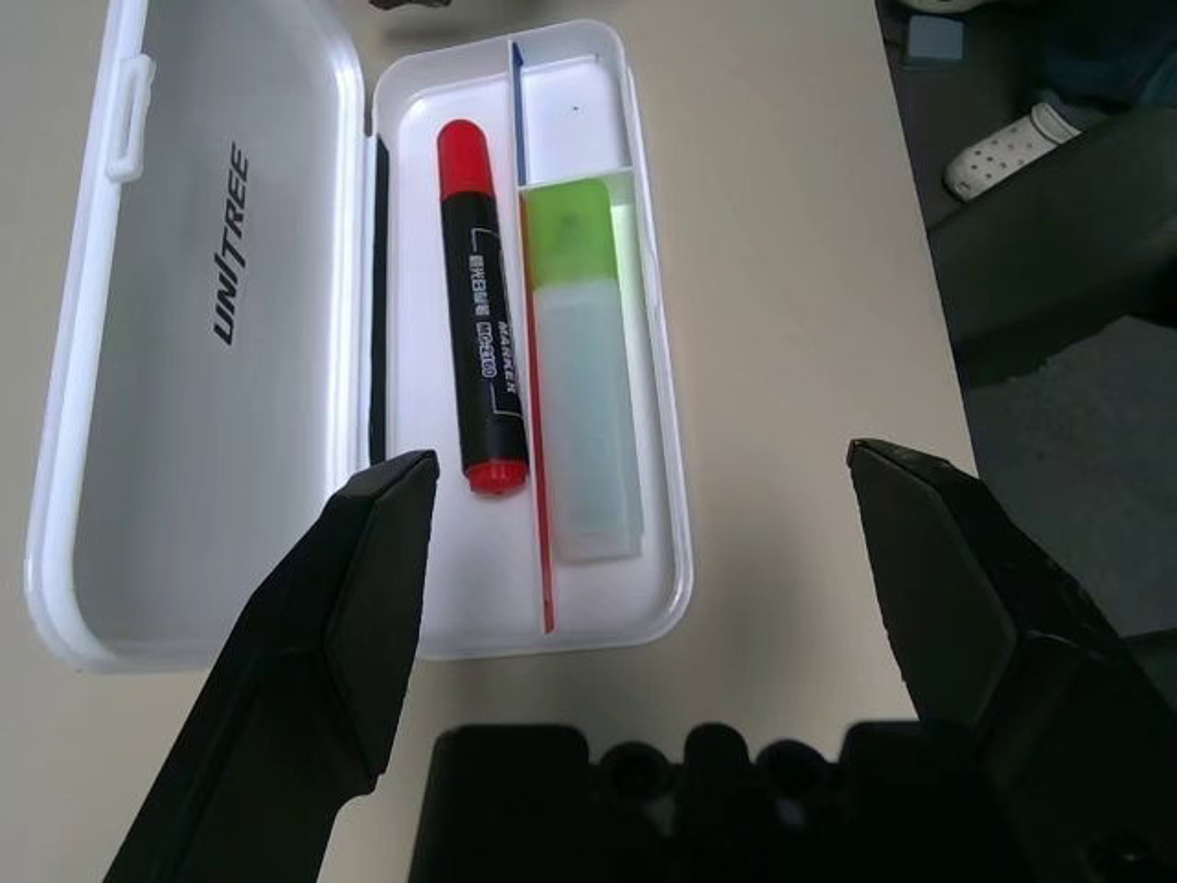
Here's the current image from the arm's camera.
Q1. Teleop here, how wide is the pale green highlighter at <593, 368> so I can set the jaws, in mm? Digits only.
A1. 26

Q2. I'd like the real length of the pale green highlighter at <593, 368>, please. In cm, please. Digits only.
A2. 11.2

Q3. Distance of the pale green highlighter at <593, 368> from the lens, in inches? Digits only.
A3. 8.0

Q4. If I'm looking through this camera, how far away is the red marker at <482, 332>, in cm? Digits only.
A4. 20.5

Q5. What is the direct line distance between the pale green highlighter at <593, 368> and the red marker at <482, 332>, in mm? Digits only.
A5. 33

